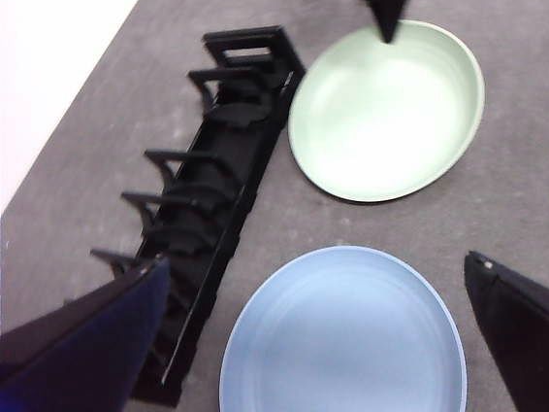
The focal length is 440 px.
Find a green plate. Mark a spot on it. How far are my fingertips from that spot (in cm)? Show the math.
Where the fingertips would meet: at (317, 268), depth ~ 13.3 cm
Green plate: at (384, 116), depth ~ 47.7 cm
Ahead = object depth - fingertip depth = 47.7 - 13.3 = 34.4 cm
Right of the fingertips ~ 7.2 cm
Down from the fingertips ~ -9.6 cm
Distance = sqrt(ahead**2 + right**2 + down**2) = sqrt(34.4**2 + 7.2**2 + (-9.6)**2) = 36.4 cm
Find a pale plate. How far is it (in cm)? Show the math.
Pixel: (345, 331)
Edge pixels: (234, 329), (455, 329)
Size in pixels = 455 - 234 = 221 px
Physical size ~ 18.6 cm
Distance = focal length * physical size / size in pixels = 440 * 18.6 / 221 = 37.0 cm
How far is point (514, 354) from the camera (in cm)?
10.6
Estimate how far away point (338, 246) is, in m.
0.391
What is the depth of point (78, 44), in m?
0.753
